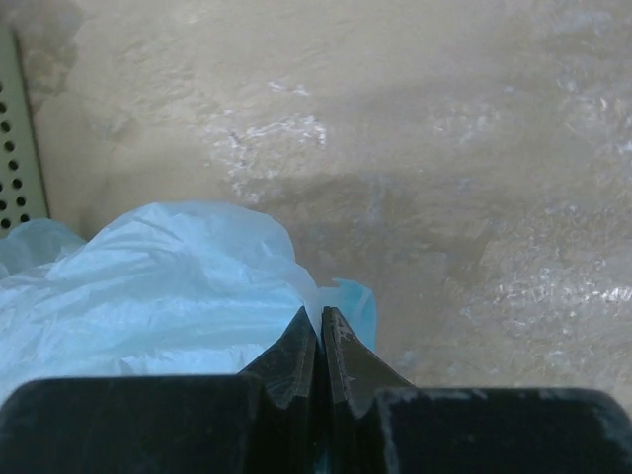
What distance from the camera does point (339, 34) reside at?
0.781 ft

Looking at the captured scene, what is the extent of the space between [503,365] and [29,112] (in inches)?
15.97

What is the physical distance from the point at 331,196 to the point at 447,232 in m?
0.073

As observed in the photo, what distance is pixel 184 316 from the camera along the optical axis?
20.3 cm

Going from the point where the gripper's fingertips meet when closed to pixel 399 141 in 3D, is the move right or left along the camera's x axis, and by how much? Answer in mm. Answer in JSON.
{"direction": "right", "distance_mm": 45}

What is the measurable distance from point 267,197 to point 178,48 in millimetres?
114

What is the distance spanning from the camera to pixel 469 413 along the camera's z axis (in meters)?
0.032

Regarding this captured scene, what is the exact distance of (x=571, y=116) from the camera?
20.2 centimetres

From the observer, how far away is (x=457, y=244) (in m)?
0.242

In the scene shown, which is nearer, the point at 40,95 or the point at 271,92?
the point at 271,92

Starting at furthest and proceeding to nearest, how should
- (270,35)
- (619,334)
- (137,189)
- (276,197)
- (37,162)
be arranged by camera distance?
1. (37,162)
2. (137,189)
3. (276,197)
4. (270,35)
5. (619,334)

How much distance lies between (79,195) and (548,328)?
0.361 meters

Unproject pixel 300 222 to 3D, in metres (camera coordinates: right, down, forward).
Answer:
(-0.010, -0.009, 0.281)

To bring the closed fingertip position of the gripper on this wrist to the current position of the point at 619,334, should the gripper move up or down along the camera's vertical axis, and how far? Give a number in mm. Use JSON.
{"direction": "down", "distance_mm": 23}

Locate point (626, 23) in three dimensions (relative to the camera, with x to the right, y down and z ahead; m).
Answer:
(0.137, -0.094, 0.185)

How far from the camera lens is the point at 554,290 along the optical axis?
0.226 metres

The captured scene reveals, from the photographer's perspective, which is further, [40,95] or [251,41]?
[40,95]

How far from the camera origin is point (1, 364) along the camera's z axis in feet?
0.772

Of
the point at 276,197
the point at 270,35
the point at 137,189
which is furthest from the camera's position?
the point at 137,189

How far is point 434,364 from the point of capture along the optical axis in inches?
10.55

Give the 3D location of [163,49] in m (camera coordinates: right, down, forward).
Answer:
(-0.102, -0.125, 0.289)

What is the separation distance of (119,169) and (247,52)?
143 mm

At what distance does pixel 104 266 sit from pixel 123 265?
1.3 centimetres

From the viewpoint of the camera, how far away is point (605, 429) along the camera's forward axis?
0.100ft

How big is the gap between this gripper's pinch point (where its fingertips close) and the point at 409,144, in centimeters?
13.1

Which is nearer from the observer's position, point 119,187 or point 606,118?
point 606,118

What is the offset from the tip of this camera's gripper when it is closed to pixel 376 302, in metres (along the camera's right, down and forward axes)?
(0.037, 0.014, 0.125)
